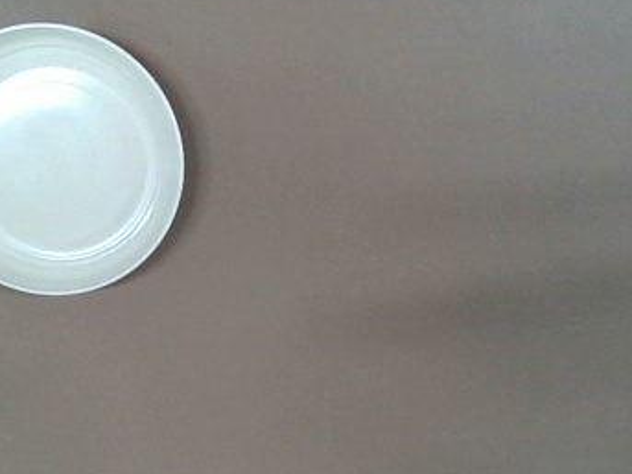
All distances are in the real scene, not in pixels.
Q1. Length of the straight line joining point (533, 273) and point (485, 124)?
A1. ~126 mm

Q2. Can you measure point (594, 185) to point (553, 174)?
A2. ~33 mm

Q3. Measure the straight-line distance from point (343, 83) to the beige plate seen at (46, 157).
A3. ~229 mm

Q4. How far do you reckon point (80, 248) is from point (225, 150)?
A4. ~136 mm

